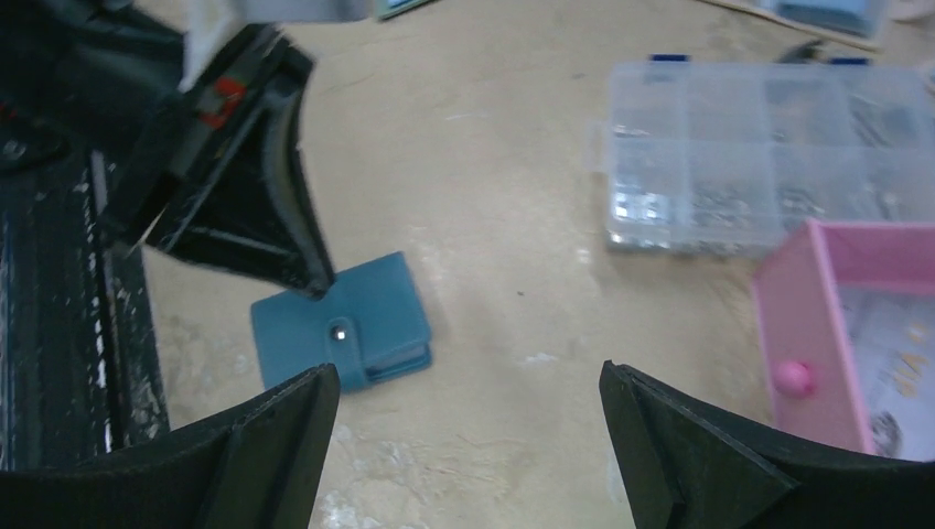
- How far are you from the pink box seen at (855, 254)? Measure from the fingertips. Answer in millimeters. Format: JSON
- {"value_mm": 251}
